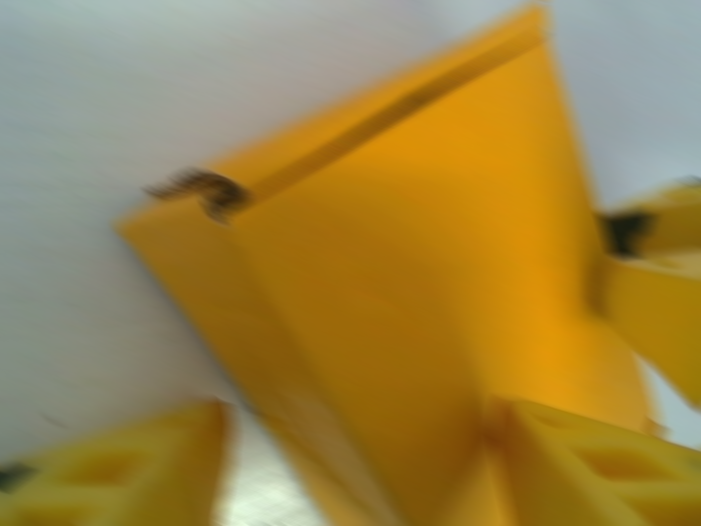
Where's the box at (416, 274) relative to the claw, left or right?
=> Right.
